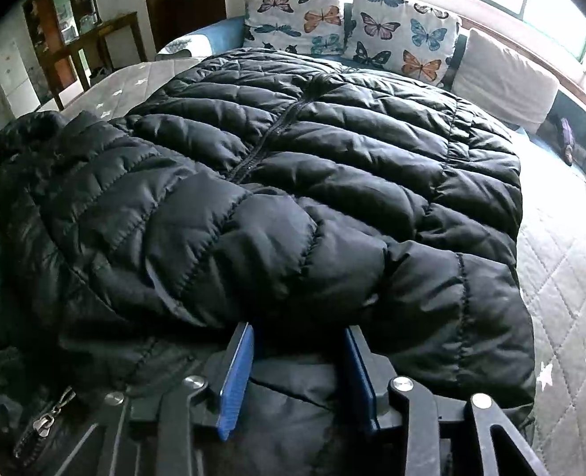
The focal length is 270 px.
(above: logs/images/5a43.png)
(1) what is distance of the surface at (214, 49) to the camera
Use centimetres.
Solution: The camera is 141.7 centimetres from the surface at (214, 49).
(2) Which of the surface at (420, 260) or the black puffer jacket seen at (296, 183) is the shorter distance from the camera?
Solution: It looks like the surface at (420, 260) is nearer.
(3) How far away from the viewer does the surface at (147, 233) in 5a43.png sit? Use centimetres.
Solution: Maybe 13.1 centimetres.
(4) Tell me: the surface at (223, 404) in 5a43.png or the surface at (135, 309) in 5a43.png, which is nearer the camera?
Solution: Should be the surface at (223, 404) in 5a43.png.
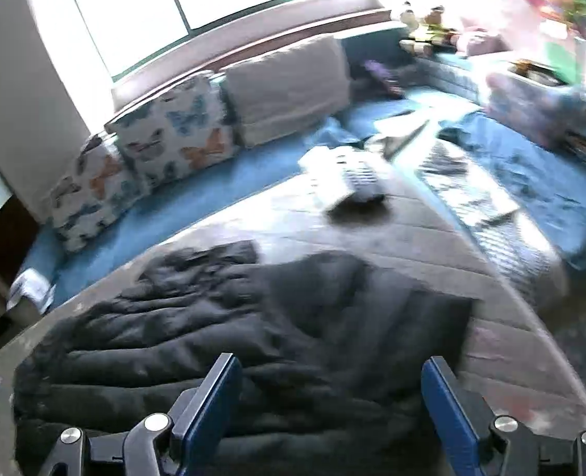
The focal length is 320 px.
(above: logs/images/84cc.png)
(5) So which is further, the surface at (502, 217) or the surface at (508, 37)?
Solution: Looks like the surface at (508, 37).
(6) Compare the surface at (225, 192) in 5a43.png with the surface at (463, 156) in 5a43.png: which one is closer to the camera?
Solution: The surface at (225, 192) in 5a43.png is closer to the camera.
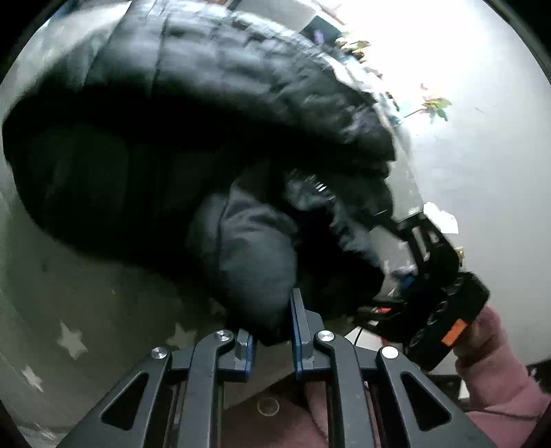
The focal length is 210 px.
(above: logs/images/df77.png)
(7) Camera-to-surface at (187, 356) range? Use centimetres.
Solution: Estimated at 6.4 centimetres.
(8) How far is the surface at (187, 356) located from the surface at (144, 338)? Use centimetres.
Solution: I'd say 11.6 centimetres.
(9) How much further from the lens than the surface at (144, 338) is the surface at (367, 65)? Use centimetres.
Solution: My estimate is 107.0 centimetres.
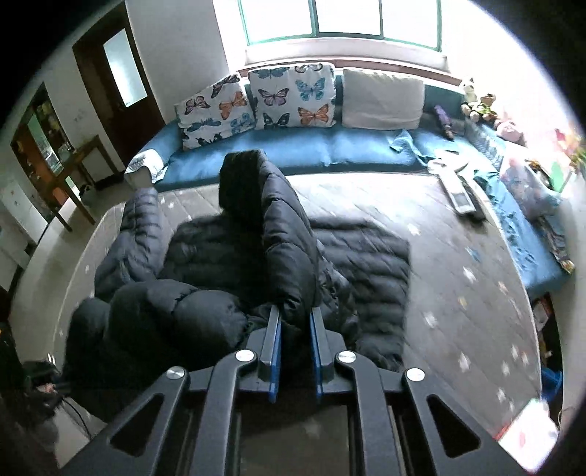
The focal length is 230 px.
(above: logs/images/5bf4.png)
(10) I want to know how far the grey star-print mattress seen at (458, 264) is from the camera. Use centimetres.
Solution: 31.6 centimetres from the camera.
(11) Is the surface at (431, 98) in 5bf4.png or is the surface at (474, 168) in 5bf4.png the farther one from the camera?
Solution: The more distant is the surface at (431, 98) in 5bf4.png.
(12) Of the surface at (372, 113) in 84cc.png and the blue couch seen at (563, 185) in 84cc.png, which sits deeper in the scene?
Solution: The surface at (372, 113) in 84cc.png is the more distant one.
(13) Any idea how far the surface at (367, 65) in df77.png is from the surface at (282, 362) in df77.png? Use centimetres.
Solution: Straight line: 200.9 centimetres.
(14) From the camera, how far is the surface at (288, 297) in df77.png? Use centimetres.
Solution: 10.1 centimetres from the camera.
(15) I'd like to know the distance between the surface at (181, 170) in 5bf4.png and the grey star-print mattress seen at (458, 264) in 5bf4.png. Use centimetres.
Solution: About 158.0 centimetres, straight-line.
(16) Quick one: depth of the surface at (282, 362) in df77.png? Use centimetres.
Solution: Looks like 21.1 centimetres.
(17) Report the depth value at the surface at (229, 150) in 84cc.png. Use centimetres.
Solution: I'd say 153.6 centimetres.
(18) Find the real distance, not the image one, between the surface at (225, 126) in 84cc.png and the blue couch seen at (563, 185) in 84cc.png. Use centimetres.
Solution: Around 142.6 centimetres, point to point.
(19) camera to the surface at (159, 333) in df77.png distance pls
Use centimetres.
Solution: 14.6 centimetres from the camera.
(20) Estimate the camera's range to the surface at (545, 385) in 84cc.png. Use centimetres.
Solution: The surface at (545, 385) in 84cc.png sits about 16.2 centimetres away.
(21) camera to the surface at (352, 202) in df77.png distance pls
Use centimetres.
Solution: That's 17.8 centimetres.
